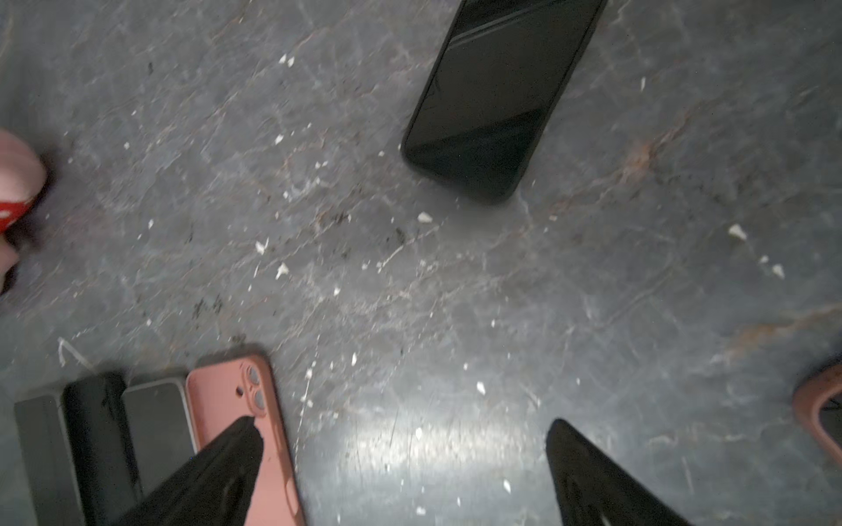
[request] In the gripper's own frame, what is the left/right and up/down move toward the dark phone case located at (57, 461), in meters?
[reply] Left 0.330 meters, then down 0.192 meters.
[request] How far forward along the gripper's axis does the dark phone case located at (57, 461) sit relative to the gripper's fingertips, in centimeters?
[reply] 10.5 centimeters.
